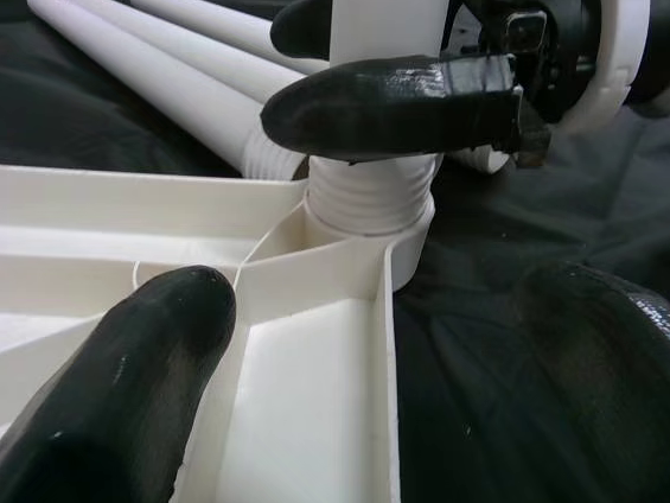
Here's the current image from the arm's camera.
[INFO] sensor-to-surface at (2, 350) distance: 14.2cm
[INFO] farther object (the surface at (667, 332) | the surface at (425, 396)): the surface at (425, 396)
[INFO] the surface at (661, 247) depth from viewpoint: 22.1cm
